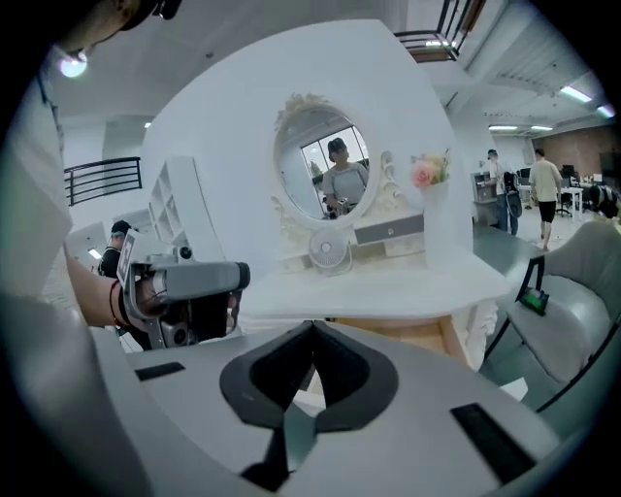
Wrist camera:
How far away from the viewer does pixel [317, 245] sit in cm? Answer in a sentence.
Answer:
It's 56.2 centimetres away.
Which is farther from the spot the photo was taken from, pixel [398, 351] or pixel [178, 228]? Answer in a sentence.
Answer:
It's pixel [178, 228].
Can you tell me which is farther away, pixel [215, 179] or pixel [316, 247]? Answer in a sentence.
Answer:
That would be pixel [215, 179].
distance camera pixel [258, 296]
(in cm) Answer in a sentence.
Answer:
Its depth is about 60.5 centimetres.
